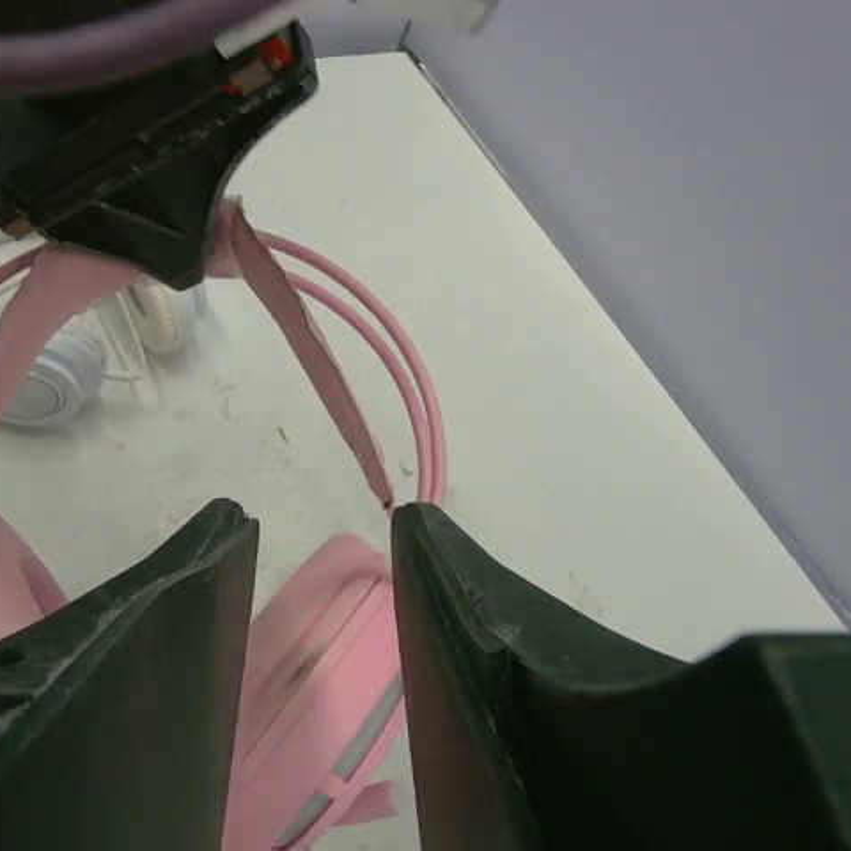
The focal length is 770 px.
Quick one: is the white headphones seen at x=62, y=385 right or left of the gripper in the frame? left
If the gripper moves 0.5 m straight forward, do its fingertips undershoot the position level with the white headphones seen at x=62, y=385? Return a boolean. false
